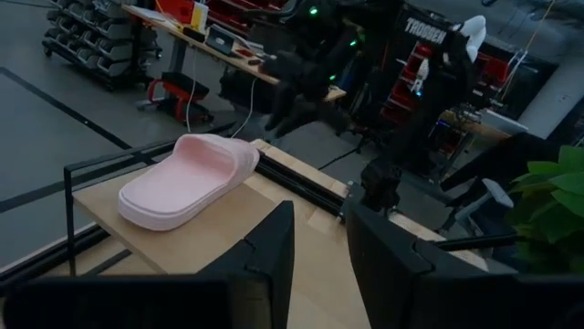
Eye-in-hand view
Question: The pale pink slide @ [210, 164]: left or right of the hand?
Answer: My answer: left.

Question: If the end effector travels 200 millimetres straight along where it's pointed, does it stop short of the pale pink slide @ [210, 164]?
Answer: yes

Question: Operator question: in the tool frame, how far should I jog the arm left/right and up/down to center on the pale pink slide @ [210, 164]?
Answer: The gripper should go 138 millimetres to the left and 94 millimetres down.

